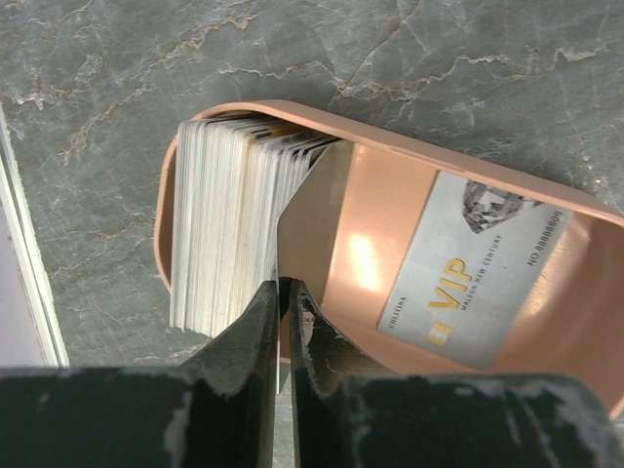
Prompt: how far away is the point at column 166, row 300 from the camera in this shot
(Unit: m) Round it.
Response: 0.24 m

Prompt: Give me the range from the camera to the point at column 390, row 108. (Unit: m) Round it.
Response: 0.18 m

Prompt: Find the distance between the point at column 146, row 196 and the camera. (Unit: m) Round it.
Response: 0.22 m

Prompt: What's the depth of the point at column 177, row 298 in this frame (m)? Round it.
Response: 0.17 m

